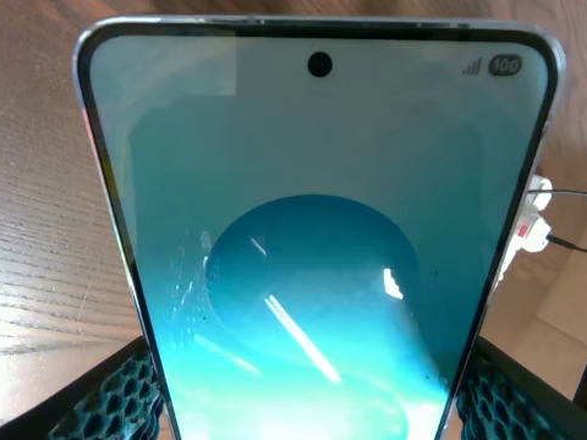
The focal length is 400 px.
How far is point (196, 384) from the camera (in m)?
0.089
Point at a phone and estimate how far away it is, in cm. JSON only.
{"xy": [317, 142], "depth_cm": 6.1}
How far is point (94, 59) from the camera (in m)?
0.056
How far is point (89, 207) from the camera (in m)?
0.234
